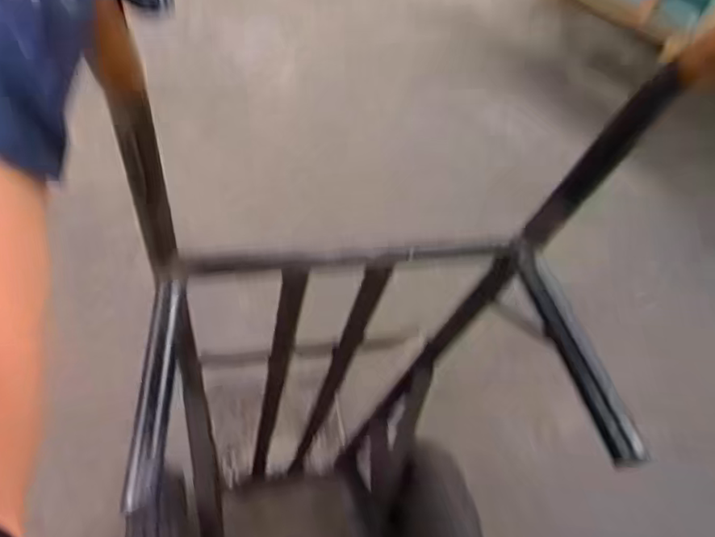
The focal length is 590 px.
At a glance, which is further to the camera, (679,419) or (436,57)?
(436,57)

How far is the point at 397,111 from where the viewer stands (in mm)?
2332

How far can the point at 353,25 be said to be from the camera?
239.9 cm

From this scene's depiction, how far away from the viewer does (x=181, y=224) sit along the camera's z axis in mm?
1682

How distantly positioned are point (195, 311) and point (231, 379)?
0.645 ft

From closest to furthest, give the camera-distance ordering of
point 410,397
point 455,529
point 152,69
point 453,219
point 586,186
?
point 586,186 < point 410,397 < point 455,529 < point 152,69 < point 453,219

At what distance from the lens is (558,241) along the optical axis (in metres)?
2.168

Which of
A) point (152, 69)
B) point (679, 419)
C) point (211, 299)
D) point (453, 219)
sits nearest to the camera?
point (211, 299)

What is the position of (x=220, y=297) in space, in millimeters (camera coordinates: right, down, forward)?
(-338, 69, 1409)

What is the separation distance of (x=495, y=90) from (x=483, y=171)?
0.280 m

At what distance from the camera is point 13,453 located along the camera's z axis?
0.953 ft

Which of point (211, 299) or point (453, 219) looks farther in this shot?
point (453, 219)

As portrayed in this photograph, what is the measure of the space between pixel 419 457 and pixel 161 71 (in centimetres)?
164.6

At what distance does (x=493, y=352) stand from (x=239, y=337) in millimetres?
633

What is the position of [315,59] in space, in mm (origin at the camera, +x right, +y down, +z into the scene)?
(-183, -868, 2435)

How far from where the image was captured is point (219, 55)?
2.135m

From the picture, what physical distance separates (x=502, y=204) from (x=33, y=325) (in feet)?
6.608

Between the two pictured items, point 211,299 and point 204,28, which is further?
point 204,28

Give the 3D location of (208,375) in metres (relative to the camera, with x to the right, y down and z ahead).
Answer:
(-0.375, 0.263, 1.437)

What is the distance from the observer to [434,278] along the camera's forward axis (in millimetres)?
1713

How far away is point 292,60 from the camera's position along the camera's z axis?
2.113 meters

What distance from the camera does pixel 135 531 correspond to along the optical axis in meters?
0.958

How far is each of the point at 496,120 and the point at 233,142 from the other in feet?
3.025
